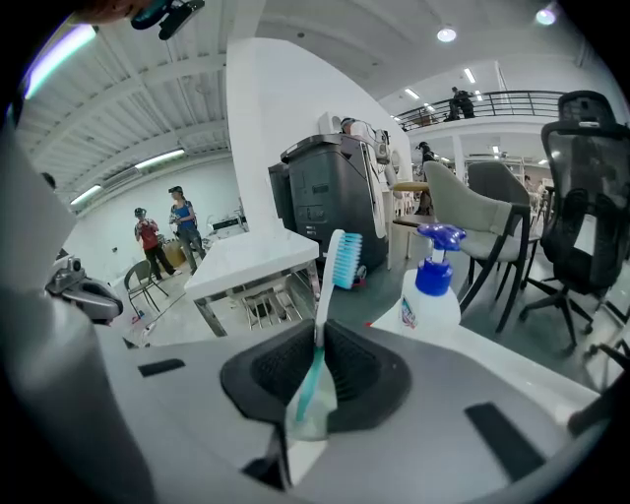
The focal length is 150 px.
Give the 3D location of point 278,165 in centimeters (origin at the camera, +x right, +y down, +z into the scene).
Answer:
(-39.7, -79.6, 130.9)

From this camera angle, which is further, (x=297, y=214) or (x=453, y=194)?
(x=297, y=214)

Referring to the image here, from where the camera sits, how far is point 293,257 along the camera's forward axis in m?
0.518

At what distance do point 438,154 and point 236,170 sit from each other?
21.468 ft

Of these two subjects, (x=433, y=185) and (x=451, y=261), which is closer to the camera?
(x=433, y=185)

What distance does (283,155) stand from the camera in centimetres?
96.8

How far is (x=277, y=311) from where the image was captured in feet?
2.745

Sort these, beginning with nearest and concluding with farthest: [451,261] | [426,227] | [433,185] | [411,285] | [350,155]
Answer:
[426,227]
[411,285]
[433,185]
[350,155]
[451,261]

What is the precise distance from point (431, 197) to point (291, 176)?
3.093 feet

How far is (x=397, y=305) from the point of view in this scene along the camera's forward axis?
23.2 centimetres

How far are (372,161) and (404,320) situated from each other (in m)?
1.195

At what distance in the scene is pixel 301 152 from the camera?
2.948ft

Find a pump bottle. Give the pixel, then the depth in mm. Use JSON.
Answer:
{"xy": [429, 286], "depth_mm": 106}

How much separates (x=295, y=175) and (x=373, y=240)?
2.522ft

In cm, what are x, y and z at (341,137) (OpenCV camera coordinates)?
(13.3, -67.4, 78.0)

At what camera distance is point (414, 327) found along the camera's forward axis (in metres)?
0.115

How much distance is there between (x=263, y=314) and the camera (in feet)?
4.280

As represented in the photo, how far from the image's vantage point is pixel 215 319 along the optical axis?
43.9cm

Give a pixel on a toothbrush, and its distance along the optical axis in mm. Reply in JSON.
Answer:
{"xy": [336, 264], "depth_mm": 107}
